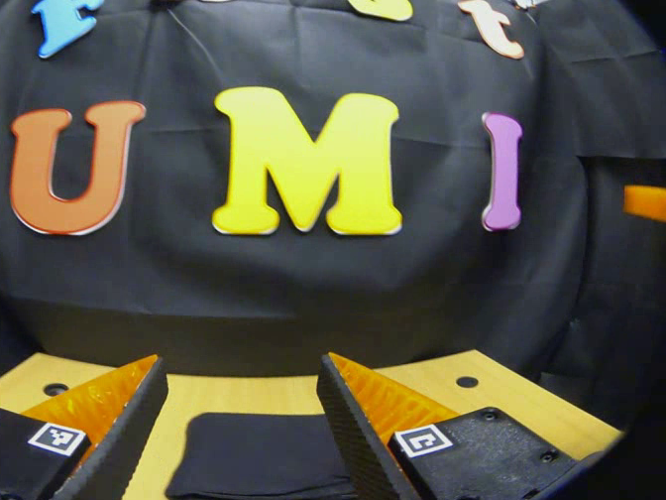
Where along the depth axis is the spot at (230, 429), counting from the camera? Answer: ~41.1 cm
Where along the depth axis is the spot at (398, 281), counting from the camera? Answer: ~61.8 cm
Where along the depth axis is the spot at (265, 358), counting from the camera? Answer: ~58.7 cm
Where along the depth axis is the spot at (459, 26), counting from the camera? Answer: ~61.0 cm
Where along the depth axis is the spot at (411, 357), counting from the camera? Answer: ~69.6 cm
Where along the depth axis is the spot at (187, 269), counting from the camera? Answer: ~49.5 cm
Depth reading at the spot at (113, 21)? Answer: ~37.4 cm
